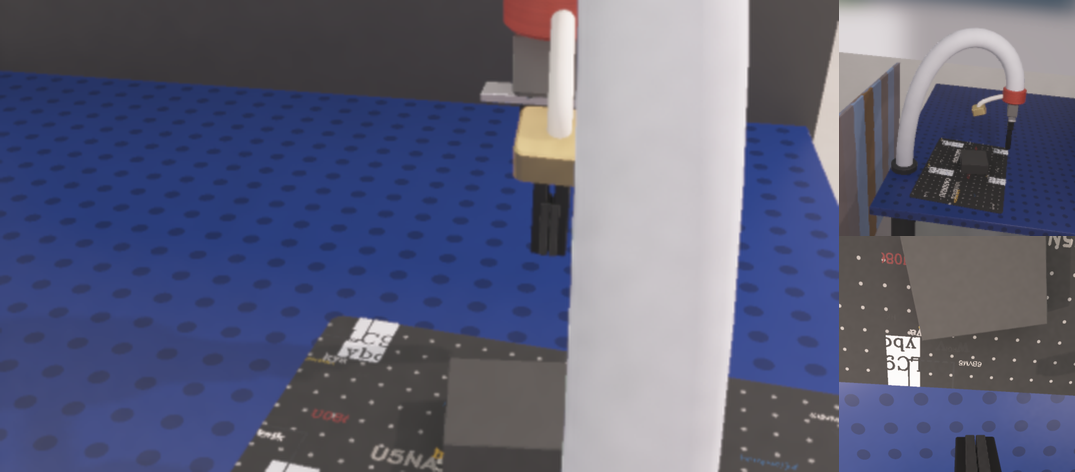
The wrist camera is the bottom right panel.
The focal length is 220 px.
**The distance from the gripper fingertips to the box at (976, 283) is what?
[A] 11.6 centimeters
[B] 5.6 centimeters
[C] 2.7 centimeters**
[A]

